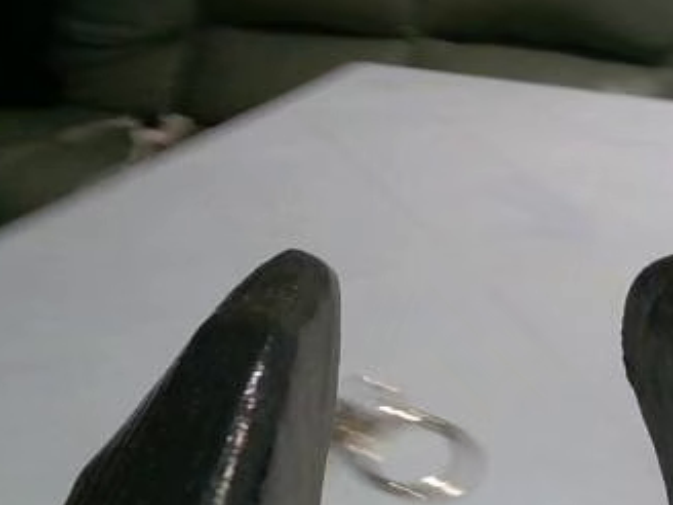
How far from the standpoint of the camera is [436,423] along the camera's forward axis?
31.8cm

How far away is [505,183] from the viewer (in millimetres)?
592

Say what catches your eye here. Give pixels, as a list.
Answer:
- ring (413, 450)

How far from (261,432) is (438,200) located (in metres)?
0.486

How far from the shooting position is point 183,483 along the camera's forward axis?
2.42 inches

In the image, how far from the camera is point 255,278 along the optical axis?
0.296ft

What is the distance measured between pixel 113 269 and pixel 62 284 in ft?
0.087

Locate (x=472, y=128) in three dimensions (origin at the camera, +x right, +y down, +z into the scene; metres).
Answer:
(0.132, -0.120, 0.789)

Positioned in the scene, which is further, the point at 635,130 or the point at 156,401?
the point at 635,130

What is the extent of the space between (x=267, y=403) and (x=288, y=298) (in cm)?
1.6

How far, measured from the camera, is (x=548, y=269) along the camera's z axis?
44.8cm

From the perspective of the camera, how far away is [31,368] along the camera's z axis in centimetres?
35.7

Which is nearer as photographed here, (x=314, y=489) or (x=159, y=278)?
(x=314, y=489)

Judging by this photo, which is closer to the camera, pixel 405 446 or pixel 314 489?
pixel 314 489

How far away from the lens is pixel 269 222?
501 millimetres

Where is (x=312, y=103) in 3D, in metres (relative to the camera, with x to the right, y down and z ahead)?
(-0.022, -0.149, 0.836)

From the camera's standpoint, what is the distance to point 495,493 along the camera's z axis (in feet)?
0.927
